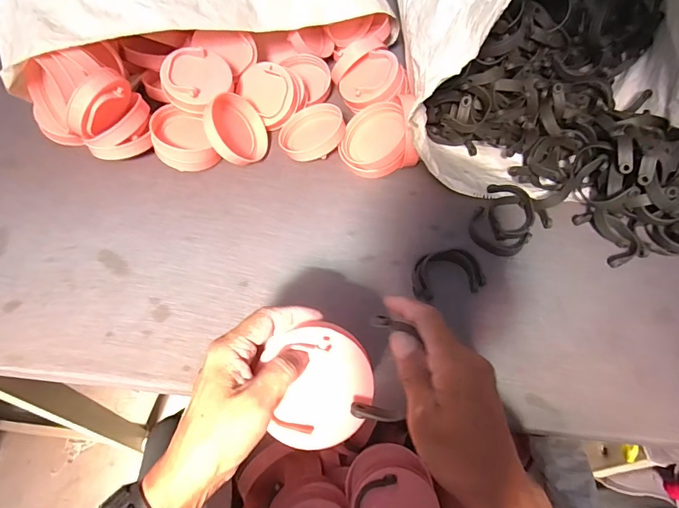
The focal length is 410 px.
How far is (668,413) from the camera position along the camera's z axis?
42.6 centimetres

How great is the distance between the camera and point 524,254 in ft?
1.689

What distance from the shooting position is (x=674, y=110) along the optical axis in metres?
0.572

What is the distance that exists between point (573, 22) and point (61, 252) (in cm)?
77.0

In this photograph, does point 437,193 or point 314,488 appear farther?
point 437,193

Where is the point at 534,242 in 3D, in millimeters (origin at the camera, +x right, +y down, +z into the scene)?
(247, -15, 524)

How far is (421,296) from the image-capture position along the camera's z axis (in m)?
0.473

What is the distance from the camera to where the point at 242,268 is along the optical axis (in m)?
0.495

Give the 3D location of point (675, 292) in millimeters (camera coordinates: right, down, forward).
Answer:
(405, 47, 496)

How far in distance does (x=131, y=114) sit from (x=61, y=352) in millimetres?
322

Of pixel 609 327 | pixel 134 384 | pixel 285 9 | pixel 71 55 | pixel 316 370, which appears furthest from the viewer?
pixel 285 9

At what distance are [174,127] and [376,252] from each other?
0.340 meters

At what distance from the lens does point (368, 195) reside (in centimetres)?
57.0

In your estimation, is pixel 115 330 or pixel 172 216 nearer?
pixel 115 330

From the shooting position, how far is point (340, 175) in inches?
23.20

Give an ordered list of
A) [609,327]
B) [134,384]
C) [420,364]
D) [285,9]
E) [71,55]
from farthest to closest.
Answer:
[285,9], [71,55], [609,327], [134,384], [420,364]

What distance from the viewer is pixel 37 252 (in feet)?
1.654

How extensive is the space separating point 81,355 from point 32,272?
0.462 ft

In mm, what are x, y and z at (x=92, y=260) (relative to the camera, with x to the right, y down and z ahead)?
(-301, 7, 501)

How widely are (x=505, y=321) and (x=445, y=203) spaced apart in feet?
0.587

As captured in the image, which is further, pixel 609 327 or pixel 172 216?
pixel 172 216

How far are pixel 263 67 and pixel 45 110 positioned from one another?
315 millimetres

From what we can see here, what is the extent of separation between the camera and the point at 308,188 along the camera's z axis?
0.581 meters
